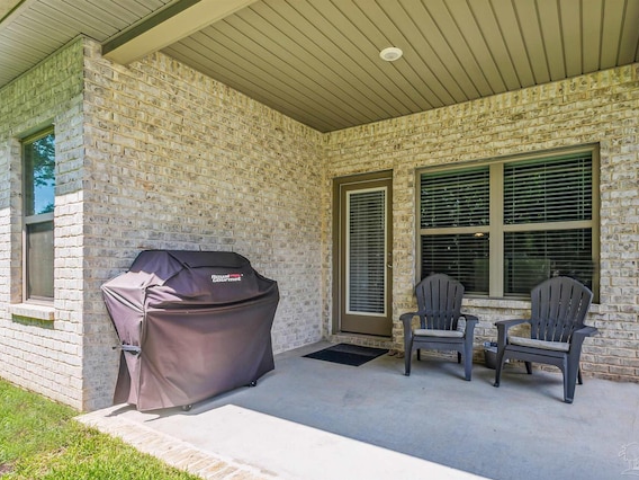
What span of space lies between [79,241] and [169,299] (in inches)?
35.0

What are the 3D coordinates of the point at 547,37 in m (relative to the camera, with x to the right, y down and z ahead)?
(1.86, -1.65, 3.27)

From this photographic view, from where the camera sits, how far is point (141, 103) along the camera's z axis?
134 inches

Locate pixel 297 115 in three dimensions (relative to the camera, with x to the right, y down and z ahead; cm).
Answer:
(-27, -154, 498)

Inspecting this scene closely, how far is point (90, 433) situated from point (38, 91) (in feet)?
9.38

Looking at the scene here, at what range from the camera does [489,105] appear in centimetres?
444

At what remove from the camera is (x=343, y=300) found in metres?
5.53

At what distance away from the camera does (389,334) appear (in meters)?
5.10

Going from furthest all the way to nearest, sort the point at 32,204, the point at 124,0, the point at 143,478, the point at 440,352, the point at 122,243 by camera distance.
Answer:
the point at 440,352 > the point at 32,204 > the point at 122,243 > the point at 124,0 > the point at 143,478

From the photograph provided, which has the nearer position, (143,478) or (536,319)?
(143,478)

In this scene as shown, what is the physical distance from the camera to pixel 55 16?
9.20 ft

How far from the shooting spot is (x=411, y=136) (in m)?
4.94

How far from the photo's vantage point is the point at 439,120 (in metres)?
4.75

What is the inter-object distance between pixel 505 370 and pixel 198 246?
10.9ft

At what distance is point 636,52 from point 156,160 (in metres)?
4.31

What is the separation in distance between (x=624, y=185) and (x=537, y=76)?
1338 millimetres

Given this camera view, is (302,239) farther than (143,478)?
Yes

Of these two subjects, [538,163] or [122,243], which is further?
[538,163]

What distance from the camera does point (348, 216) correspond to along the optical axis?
557cm

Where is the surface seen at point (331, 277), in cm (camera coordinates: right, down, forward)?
(16, 53, 558)

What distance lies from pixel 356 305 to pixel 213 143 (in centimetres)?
281

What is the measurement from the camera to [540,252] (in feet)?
13.9

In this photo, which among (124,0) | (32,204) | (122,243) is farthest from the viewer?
(32,204)
